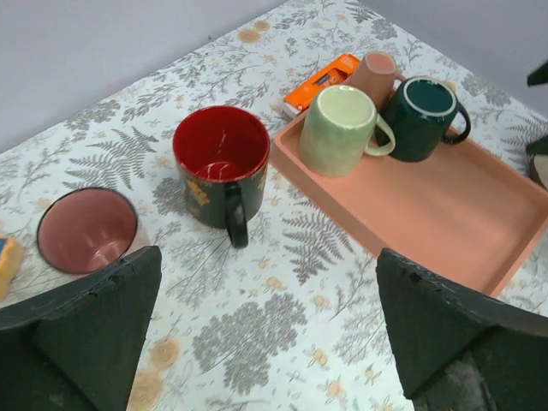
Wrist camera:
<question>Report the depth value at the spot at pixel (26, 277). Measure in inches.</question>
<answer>16 inches</answer>
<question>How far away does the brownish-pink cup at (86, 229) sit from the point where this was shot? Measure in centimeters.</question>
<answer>36 centimeters</answer>
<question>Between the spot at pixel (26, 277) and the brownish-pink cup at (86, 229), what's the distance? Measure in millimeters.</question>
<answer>122 millimeters</answer>
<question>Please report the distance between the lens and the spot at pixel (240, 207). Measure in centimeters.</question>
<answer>37 centimeters</answer>
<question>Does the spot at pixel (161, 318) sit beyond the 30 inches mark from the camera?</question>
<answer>no</answer>
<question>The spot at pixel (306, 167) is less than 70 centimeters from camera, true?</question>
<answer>yes</answer>
